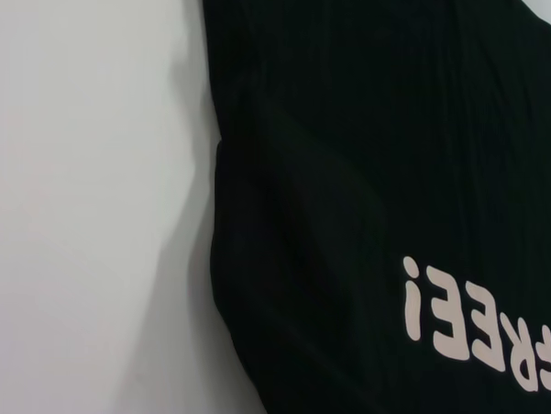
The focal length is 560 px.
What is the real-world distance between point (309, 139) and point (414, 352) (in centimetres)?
12.6

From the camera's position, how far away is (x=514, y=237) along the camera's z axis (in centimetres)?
43.5

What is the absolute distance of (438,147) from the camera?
1.344 feet

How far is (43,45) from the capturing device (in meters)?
0.22

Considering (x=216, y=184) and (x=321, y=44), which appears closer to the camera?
(x=216, y=184)

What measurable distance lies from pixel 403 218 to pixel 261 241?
13.2 centimetres

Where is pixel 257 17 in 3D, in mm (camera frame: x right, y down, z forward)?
(-11, -108, 322)

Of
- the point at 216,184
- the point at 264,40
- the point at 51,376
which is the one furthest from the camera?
the point at 264,40

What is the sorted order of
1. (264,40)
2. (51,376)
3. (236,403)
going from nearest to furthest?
(51,376) → (236,403) → (264,40)

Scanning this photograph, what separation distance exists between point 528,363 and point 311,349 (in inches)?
8.28

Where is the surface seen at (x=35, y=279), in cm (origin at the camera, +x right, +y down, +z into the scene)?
(-8.0, 2.4, 18.6)

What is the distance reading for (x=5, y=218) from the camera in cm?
18.7

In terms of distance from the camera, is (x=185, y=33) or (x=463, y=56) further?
(x=463, y=56)

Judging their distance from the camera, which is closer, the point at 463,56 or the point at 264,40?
the point at 264,40

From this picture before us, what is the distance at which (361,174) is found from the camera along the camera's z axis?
1.089 ft

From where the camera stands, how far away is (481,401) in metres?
0.32

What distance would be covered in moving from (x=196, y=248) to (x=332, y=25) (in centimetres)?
20.9

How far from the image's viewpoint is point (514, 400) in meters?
0.35

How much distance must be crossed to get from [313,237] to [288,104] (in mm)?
93

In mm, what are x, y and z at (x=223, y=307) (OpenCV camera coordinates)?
(-21, 40, 223)

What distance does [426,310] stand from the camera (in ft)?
1.05

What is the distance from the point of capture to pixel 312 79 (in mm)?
335

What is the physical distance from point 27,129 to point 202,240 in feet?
0.26
